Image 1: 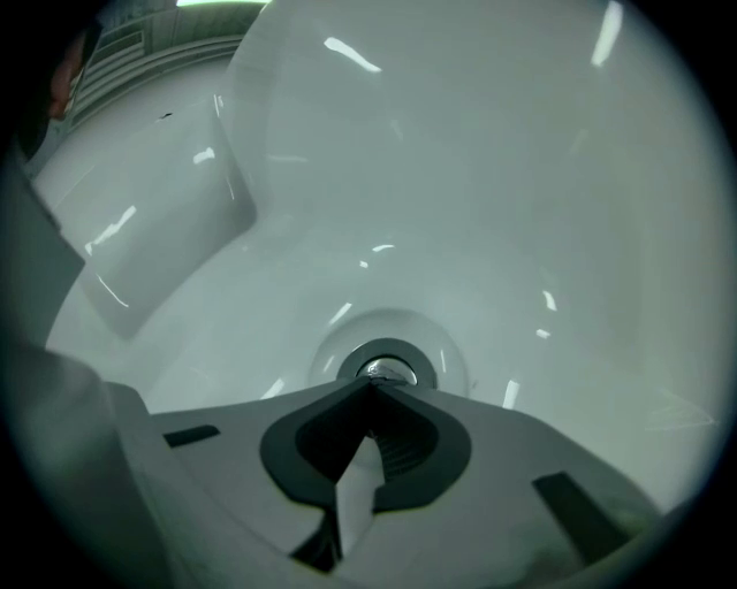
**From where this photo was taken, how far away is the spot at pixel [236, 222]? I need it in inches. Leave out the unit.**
14.5

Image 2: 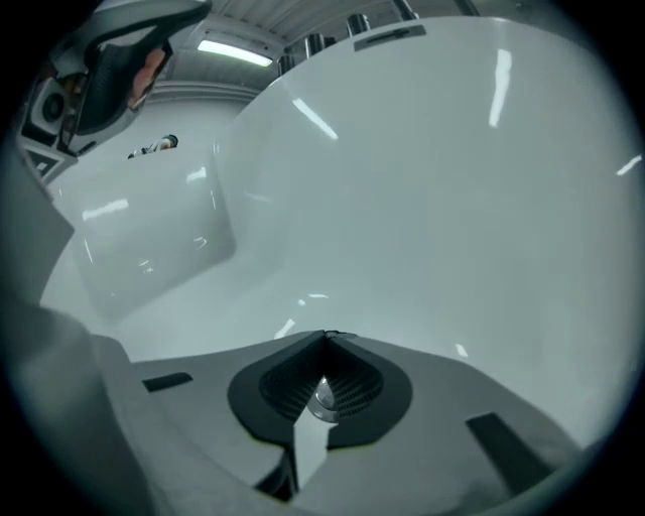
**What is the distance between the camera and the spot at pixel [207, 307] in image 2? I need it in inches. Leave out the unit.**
17.0

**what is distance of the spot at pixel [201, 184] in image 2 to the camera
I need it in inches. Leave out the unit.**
16.4

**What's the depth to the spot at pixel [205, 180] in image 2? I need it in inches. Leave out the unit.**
16.4

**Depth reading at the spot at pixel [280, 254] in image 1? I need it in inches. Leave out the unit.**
14.0

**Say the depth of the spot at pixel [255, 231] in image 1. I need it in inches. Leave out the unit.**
14.5

